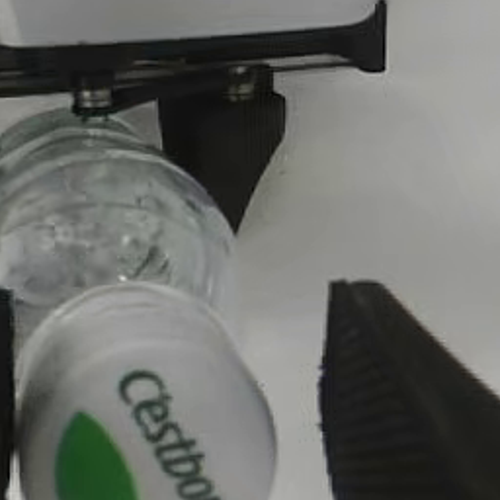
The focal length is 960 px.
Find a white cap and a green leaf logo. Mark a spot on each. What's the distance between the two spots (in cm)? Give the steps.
White cap: at (147, 430), depth ~ 10.6 cm
Green leaf logo: at (98, 499), depth ~ 10.8 cm
Difference in the image plane ~ 1.0 cm
Depth difference = 10.8 - 10.6 = 0.2 cm
Total distance = sqrt(difference in the image plane**2 + depth difference**2) = sqrt(1.0**2 + 0.2**2) = 1.0 cm
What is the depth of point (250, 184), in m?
0.213
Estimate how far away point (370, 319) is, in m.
0.106
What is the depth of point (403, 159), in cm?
27.4
